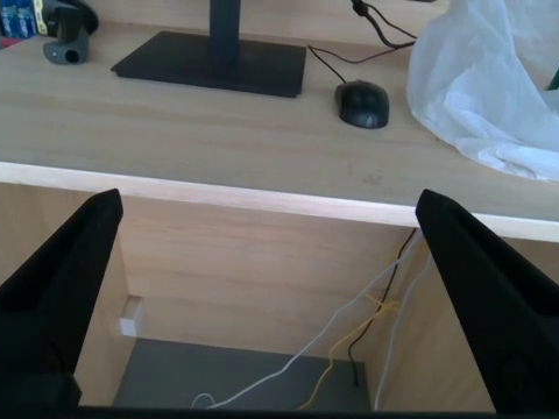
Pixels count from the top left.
<question>Which is farther away in this picture, the surface at (x=556, y=352) or the counter at (x=338, y=167)?</question>
<answer>the counter at (x=338, y=167)</answer>
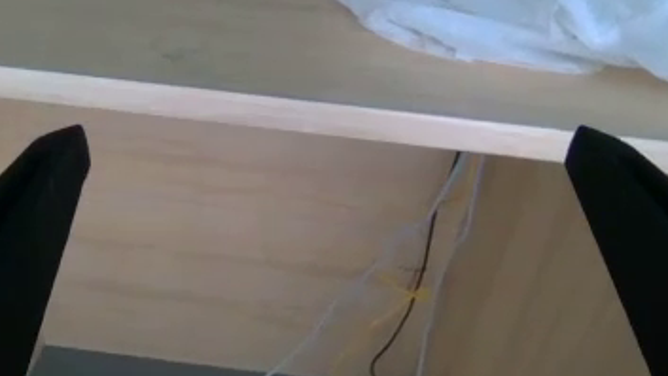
<question>Which is farther away in this picture, the surface at (x=140, y=184) or the surface at (x=511, y=363)?</question>
<answer>the surface at (x=140, y=184)</answer>
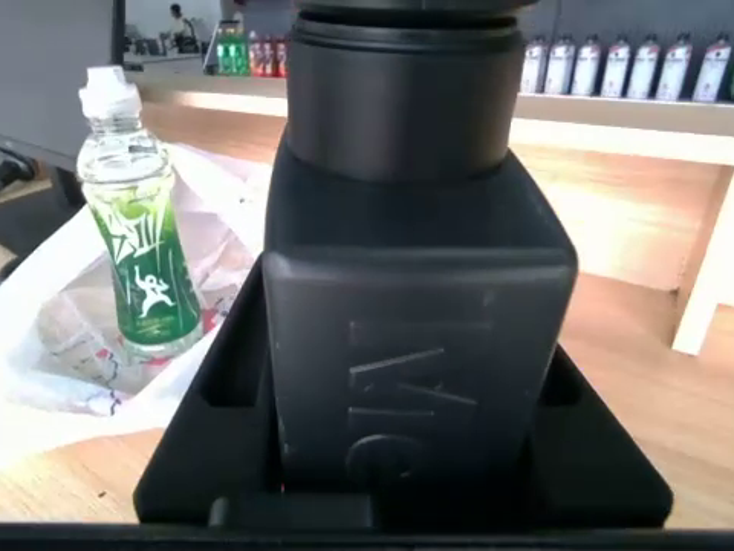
<question>Which is farther away in this picture, the surface at (x=537, y=461) or the surface at (x=51, y=71)?</question>
<answer>the surface at (x=51, y=71)</answer>
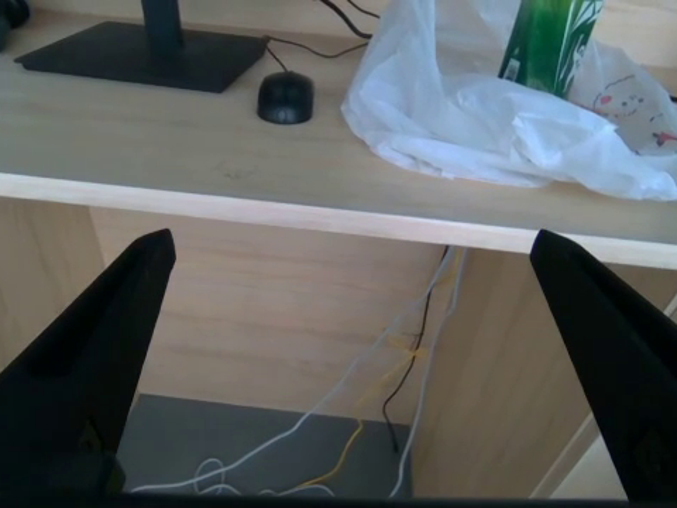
<question>Which is farther away in this picture, the surface at (x=102, y=52) or the bag at (x=491, y=120)?</question>
<answer>the surface at (x=102, y=52)</answer>
